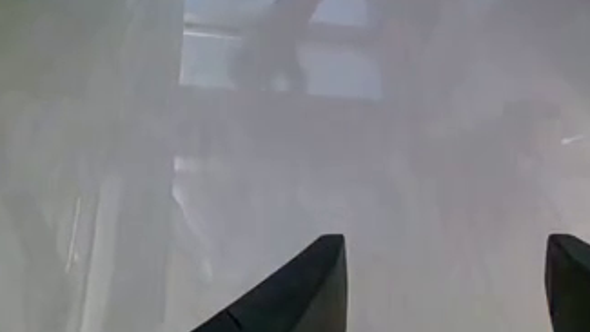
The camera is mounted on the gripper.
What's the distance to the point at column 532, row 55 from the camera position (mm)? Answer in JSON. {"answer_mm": 335}
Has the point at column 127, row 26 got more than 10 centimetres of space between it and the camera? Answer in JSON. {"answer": true}
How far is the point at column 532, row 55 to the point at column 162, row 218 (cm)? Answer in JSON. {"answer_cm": 23.1}
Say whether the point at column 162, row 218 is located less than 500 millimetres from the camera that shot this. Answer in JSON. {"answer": true}
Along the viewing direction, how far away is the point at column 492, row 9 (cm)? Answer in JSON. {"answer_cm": 35.3}
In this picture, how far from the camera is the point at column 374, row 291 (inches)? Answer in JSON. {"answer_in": 9.3}
